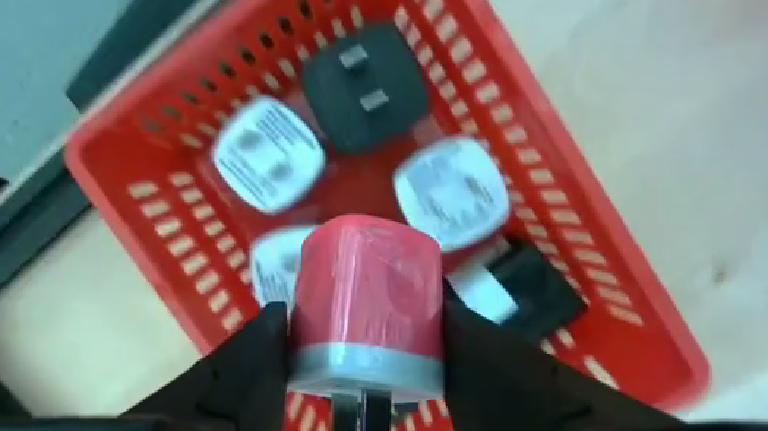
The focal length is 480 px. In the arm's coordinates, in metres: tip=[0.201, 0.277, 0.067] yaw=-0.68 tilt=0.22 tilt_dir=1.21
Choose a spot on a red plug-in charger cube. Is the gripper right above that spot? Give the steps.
Red plug-in charger cube: at (366, 295)
Where the gripper would land: (360, 318)
Gap right in the image ≈ 0.000 m
Gap up in the image ≈ 0.011 m
Image right, in the arm's axes = (cos(yaw), sin(yaw)) = (cos(-0.68), sin(-0.68)) = (0.778, -0.629)
Image up, in the arm's axes = (-sin(yaw), cos(yaw)) = (0.629, 0.778)
Move = gap right × image right + gap up × image up = 0.000 × (0.778, -0.629) + 0.011 × (0.629, 0.778) = (0.007, 0.009) m
Target = tip + move = (0.201, 0.277) + (0.007, 0.009) = (0.208, 0.286) m
Distance to move = √(0.007² + 0.009²) = 0.011 m
Lined up (within 0.02 m)? 0.011 < 0.02, so yes
